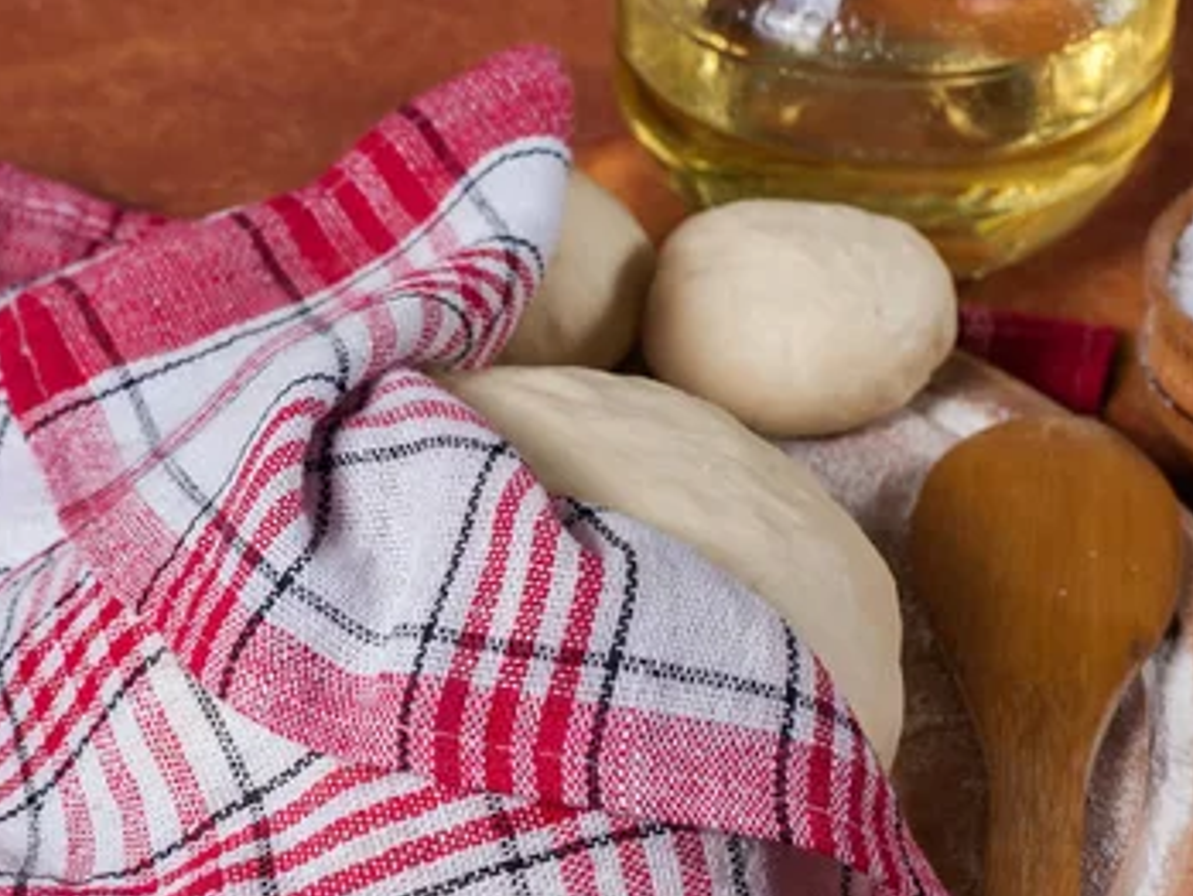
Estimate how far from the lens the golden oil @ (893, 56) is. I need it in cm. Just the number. 82.3
